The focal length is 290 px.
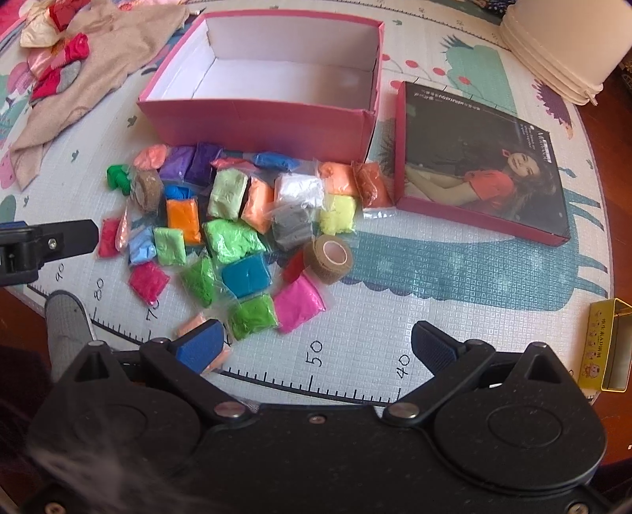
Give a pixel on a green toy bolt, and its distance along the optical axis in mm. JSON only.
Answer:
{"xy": [117, 178], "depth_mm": 341}

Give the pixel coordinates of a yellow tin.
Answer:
[608,344]

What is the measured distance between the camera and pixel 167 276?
1.041 ft

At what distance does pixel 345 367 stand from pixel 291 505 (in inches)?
11.43

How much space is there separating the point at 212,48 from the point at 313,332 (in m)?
0.49

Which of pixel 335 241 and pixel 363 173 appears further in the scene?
pixel 363 173

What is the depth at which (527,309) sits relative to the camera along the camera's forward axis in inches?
12.82

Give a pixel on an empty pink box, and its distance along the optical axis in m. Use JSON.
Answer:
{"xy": [261, 115], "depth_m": 0.289}

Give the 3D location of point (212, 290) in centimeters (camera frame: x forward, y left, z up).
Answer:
(30.6, 11.4, -3.8)

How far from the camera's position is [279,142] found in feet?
1.11

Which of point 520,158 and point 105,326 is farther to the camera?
point 520,158

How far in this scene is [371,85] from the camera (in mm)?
407

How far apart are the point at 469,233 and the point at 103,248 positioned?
19.31 inches

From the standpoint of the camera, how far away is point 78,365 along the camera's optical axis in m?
0.06

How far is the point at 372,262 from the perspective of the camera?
13.37 inches

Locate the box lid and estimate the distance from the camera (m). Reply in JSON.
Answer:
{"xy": [478, 158], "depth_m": 0.344}

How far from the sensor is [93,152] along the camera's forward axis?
381 millimetres

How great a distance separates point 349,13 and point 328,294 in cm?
59.4

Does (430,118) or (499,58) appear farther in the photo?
(499,58)

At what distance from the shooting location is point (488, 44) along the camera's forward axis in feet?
1.56

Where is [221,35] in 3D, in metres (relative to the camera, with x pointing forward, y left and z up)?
(0.369, 0.159, 0.363)
